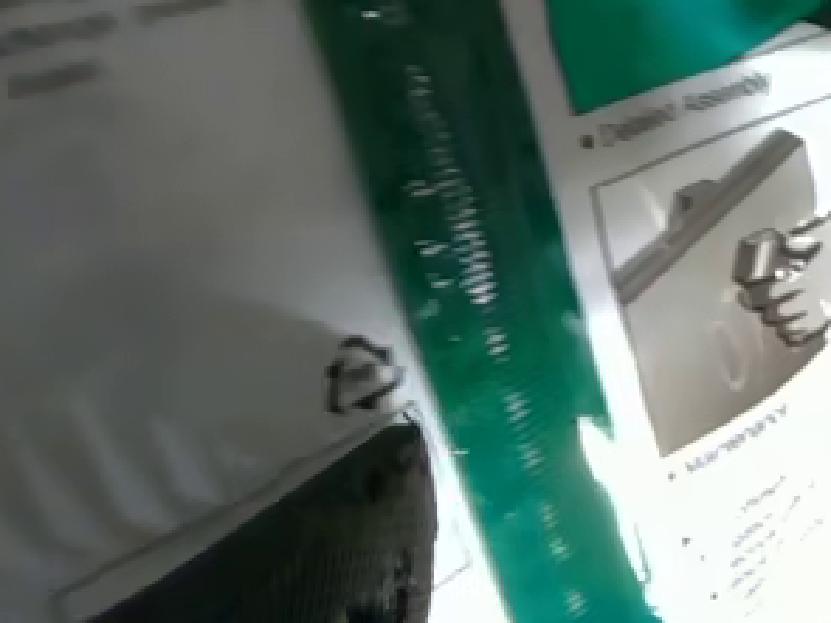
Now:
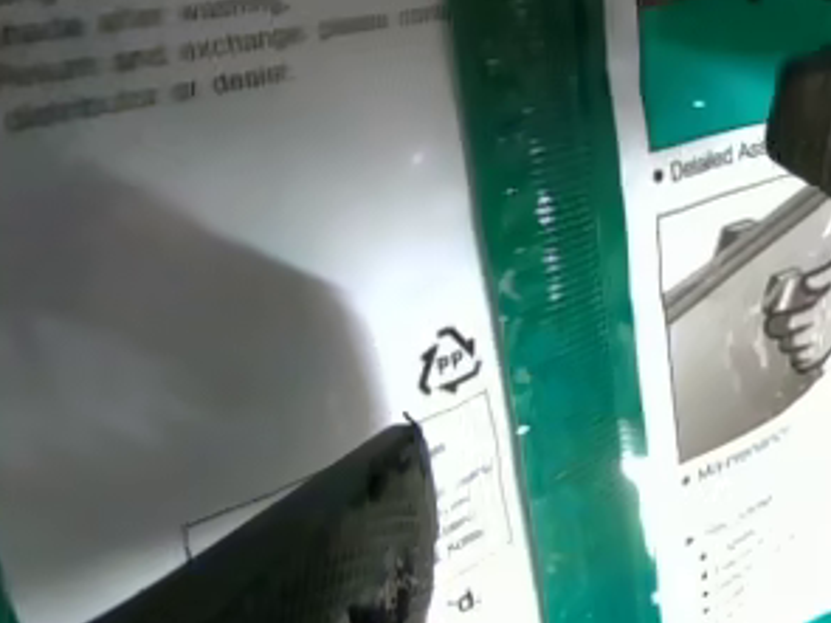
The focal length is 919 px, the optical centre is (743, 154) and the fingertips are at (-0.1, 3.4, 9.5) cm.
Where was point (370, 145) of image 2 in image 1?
[223, 140]
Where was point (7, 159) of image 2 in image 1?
out of view
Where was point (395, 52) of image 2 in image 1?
[238, 32]
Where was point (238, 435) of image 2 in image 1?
[109, 478]
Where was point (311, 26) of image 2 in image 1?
[123, 11]
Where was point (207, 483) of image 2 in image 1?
[76, 542]
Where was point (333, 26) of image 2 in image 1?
[154, 9]
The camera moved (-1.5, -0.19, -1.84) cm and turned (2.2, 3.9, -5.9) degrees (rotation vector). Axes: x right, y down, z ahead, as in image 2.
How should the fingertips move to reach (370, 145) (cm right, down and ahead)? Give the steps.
In image 1: (223, 140)
Lens distortion: small
Corrected for the turn = (223, 140) rotated by (-2.2, -3.9, 5.9) degrees = (140, 116)
Shift in x = 140 - 370 = -230 px
Pixels from centre = 140 - 743 = -603 px
Depth = (focal length * move right - pixels from centre * move ahead) / shift = (919 * (-1.5) - (-603) * (-1.84)) / (-230) = (-1378.5 - 1109.52) / (-230) = -2488.02 / (-230) = 10.8 cm
Right of the camera = (x - centre x) * depth / focal length = (370 - 743) * 10.8 / 919 = -4.4 cm
Down from the camera = (y - centre y) * depth / focal length = (145 - 154) * 10.8 / 919 = -0.1 cm
From the fingertips = (right, down, depth) - fingertips = (-4.4, -0.1, 10.8) - (-0.1, 3.4, 9.5) = (-4.3, -3.5, 1.3) cm
If I closed now, would that point be between the fingertips? no
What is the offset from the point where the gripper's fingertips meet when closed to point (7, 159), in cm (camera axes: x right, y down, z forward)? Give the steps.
In image 1: out of view, so can't triangulate
Depth ~ 8.2 cm
Right of the camera = (x - centre x) * depth / focal length = (7 - 743) * 8.2 / 919 = -6.6 cm
Down from the camera = (y - centre y) * depth / focal length = (159 - 154) * 8.2 / 919 = 0.0 cm
From the fingertips = (right, down, depth) - fingertips = (-6.6, 0.0, 8.2) - (-0.1, 3.4, 9.5) = (-6.5, -3.4, -1.3) cm
If I closed now, would that point be between the fingertips? no
